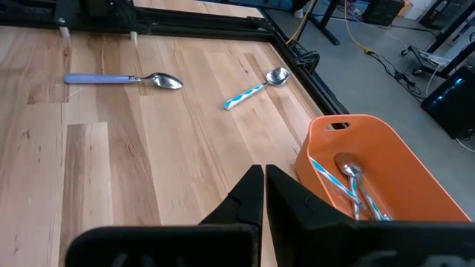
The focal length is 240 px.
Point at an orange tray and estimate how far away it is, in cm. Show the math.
Location: (411, 197)
Edges: (381, 209), (387, 124)
Size in the image = √((387 − 381)² + (209 − 124)²) = 85 px
True size ≈ 12.4 cm
Depth = focal length × true size ÷ size in the image = 240 × 12.4 ÷ 85 = 35.0 cm
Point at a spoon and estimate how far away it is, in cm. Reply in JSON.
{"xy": [277, 75], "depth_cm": 47.6}
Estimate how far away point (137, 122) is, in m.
0.329
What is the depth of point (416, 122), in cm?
225.3
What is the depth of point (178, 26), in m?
0.495
